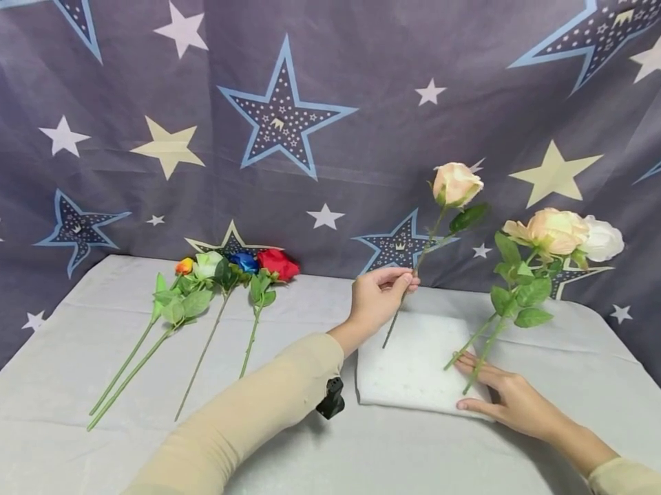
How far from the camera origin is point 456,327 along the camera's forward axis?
0.60 metres

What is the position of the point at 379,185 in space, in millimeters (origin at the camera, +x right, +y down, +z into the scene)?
(74, -105, 513)

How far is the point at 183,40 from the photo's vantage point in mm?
422

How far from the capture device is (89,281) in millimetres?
601

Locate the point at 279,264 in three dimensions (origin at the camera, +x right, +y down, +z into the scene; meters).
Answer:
(-0.100, 0.036, 0.635)

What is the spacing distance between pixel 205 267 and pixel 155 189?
179 mm

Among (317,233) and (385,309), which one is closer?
(385,309)

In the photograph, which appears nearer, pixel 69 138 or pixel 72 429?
pixel 72 429

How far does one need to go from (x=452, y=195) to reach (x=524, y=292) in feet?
0.66

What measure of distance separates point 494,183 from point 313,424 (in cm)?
49.3

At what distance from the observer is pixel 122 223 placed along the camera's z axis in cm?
60.9

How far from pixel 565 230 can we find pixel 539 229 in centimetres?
2.8

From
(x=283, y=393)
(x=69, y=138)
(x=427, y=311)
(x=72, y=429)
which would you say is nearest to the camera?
(x=283, y=393)

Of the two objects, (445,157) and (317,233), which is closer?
(445,157)

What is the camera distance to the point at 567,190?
1.739 ft

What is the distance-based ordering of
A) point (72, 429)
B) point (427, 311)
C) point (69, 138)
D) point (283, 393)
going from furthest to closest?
point (427, 311)
point (69, 138)
point (72, 429)
point (283, 393)

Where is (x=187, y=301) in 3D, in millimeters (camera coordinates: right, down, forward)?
(-244, 103, 553)

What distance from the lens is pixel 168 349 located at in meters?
0.51

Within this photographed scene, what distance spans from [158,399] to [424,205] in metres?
0.52

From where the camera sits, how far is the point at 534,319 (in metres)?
0.45

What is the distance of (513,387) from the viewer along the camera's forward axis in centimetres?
45.5

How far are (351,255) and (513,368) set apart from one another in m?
0.34

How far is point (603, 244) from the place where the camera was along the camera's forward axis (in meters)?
0.51
